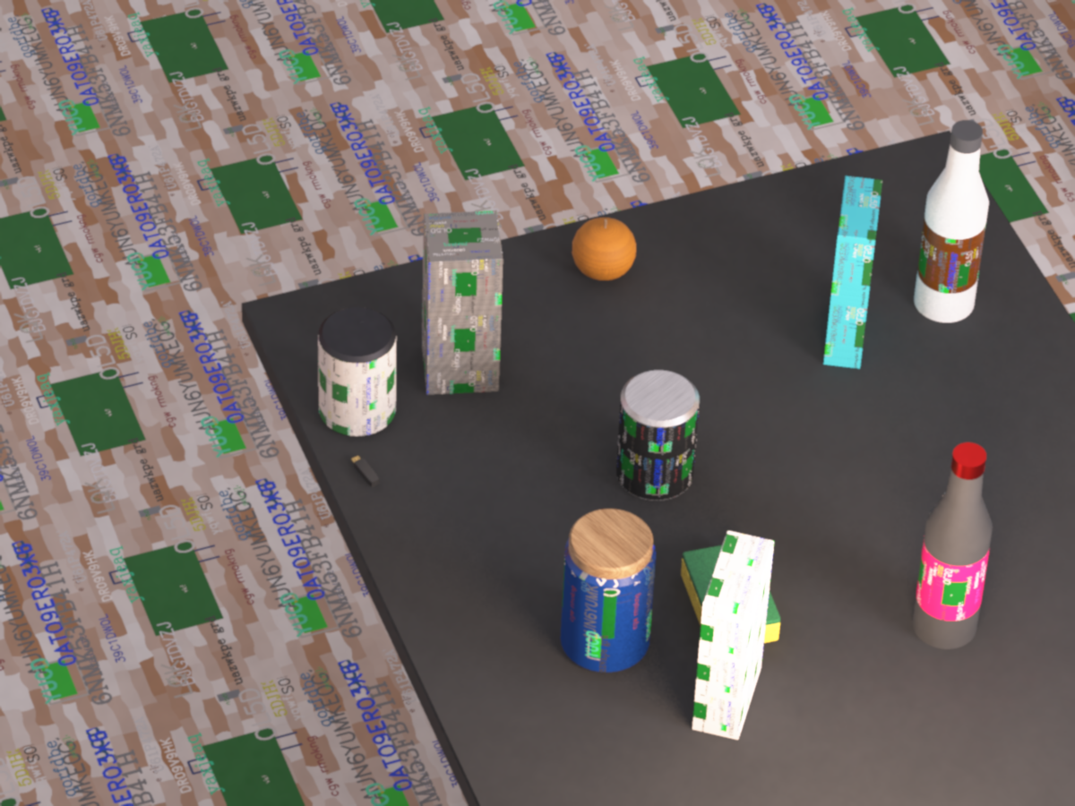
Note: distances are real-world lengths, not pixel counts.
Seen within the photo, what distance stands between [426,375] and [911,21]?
155.4 cm

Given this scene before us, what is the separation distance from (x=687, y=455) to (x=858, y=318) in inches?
9.54

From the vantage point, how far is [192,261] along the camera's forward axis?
521.5cm

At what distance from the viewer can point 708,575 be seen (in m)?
4.017

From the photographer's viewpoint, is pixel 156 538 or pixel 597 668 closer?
pixel 597 668

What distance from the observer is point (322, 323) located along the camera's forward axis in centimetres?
412.3

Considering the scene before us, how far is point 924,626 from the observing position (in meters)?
3.994

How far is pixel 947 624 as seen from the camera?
3979mm

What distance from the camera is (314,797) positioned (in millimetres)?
4652

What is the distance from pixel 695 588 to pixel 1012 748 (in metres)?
0.328

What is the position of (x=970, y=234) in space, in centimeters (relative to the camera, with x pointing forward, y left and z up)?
(421.6, -42.2, 16.4)

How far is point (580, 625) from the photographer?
3.930 meters

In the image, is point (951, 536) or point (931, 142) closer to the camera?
point (951, 536)

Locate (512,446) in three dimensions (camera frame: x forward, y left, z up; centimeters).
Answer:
(416.6, 2.4, -4.2)

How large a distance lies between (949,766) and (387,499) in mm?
602

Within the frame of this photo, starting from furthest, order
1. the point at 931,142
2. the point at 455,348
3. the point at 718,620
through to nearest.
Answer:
the point at 931,142
the point at 455,348
the point at 718,620

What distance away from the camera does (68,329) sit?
5130 millimetres
